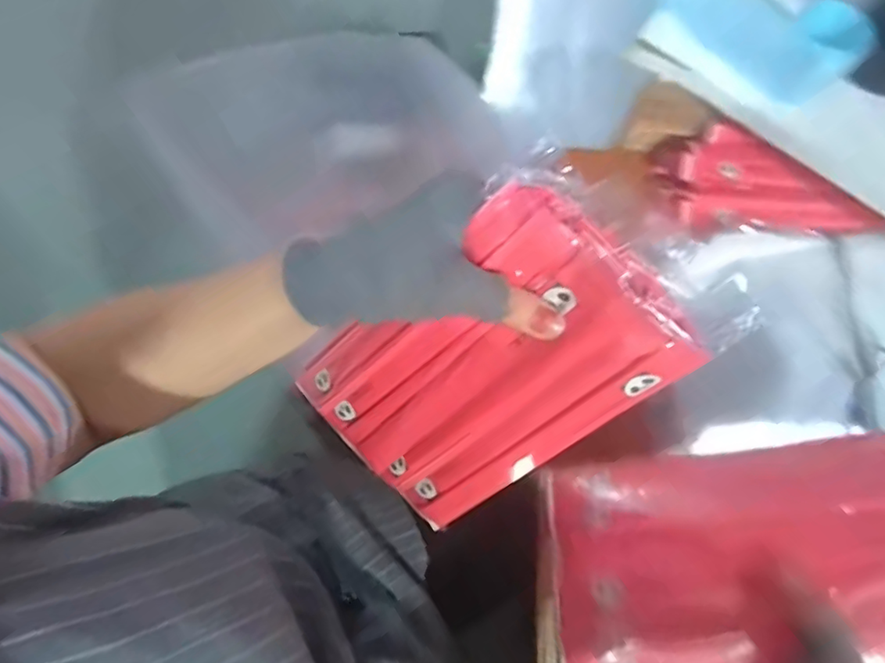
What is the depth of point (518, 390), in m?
0.321
